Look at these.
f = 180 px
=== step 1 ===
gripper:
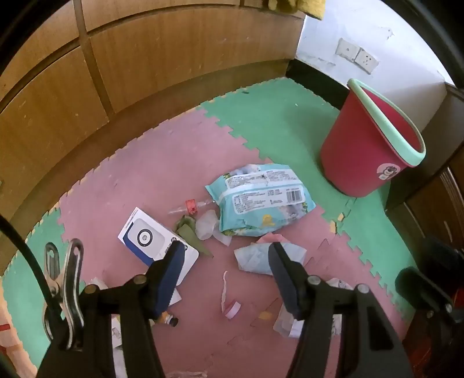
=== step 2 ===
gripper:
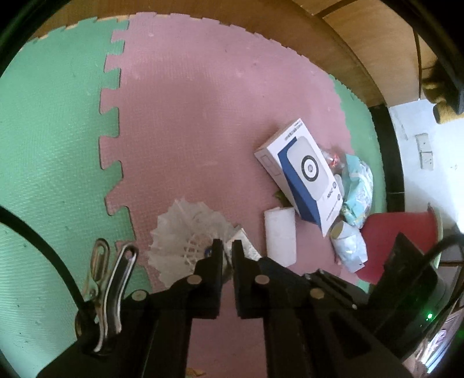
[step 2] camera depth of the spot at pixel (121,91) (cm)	13.9
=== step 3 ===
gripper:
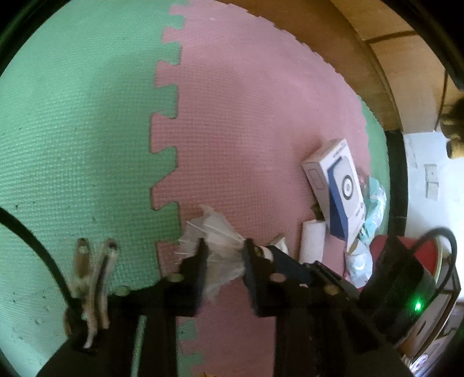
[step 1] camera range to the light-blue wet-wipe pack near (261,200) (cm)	32.4
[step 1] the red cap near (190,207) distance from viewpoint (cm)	33.4
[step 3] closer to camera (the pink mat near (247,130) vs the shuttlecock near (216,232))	shuttlecock
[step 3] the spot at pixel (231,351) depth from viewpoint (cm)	17.3
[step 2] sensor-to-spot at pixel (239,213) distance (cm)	20.2
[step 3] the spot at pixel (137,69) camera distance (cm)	11.0
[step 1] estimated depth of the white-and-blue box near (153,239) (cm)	28.1
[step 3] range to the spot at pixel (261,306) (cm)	6.6
